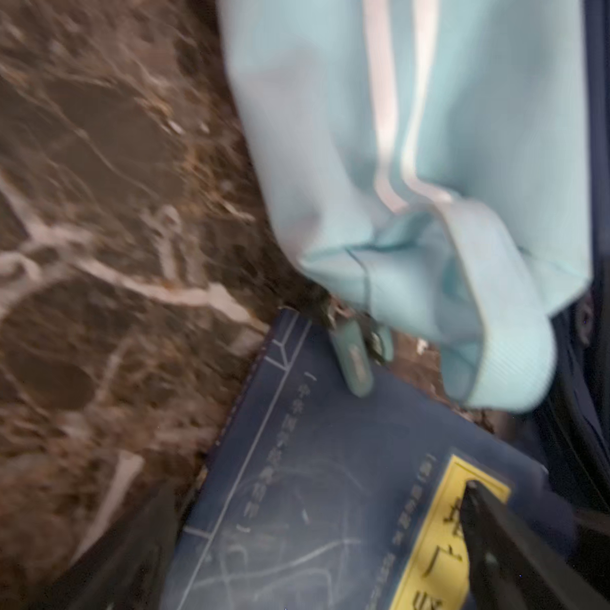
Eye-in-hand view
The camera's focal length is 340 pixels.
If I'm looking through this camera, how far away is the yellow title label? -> around 13.0 cm
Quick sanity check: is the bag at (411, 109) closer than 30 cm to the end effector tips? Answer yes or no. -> yes
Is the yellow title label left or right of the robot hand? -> right
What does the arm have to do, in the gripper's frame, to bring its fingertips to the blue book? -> right 0.3 cm, down 2.7 cm and forward 1.2 cm
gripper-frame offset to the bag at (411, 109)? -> right 3.2 cm, up 9.1 cm and forward 6.4 cm
